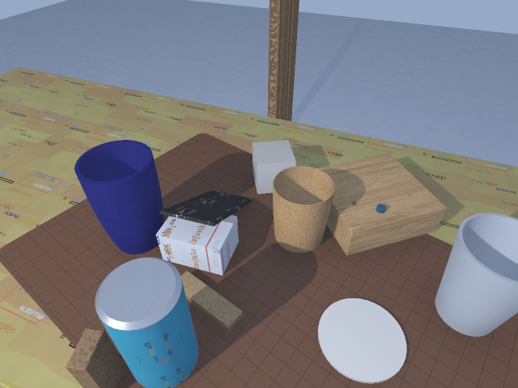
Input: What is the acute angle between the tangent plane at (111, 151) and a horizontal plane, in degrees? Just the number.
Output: 90
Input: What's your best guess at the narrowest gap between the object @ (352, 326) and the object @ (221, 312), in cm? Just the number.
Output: 8.2
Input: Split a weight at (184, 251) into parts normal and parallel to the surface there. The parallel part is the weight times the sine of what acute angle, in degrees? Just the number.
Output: 90
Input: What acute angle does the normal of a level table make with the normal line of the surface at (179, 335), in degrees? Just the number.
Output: 90
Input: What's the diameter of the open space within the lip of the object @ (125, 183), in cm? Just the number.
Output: 7.6
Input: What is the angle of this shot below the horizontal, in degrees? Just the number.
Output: 41
